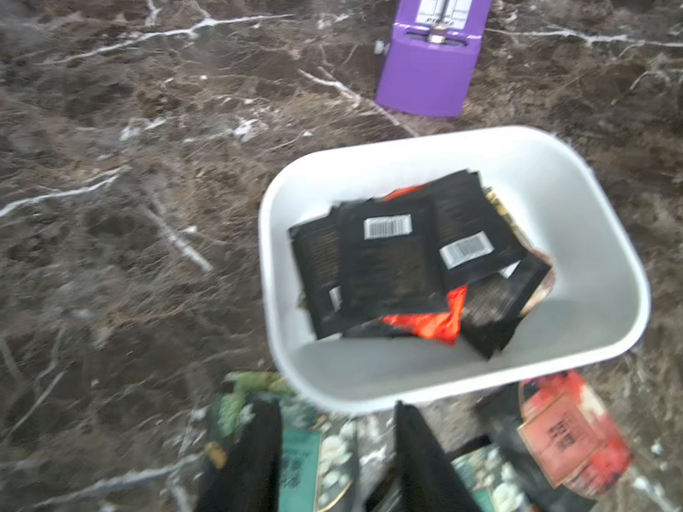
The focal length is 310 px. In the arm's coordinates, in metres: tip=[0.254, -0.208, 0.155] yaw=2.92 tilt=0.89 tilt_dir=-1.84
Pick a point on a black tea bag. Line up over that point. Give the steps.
Black tea bag: at (390, 261)
Going straight down, the gripper lands at: (336, 407)
Offset right in the image: about 0.040 m
Offset up in the image: about 0.090 m
Image right, in the arm's axes = (cos(yaw), sin(yaw)) = (cos(2.92), sin(2.92)) = (-0.976, 0.220)
Image up, in the arm's axes = (-sin(yaw), cos(yaw)) = (-0.220, -0.976)
Move = offset right * image right + offset up * image up = 0.040 * (-0.976, 0.220) + 0.090 * (-0.220, -0.976) = (-0.059, -0.079) m
Target = tip + move = (0.254, -0.208) + (-0.059, -0.079) = (0.195, -0.287) m
Distance to move = sqrt((-0.059)^2 + (-0.079)^2) = 0.099 m
Lined up already (within 0.02 m)? 0.099 >= 0.02, so no
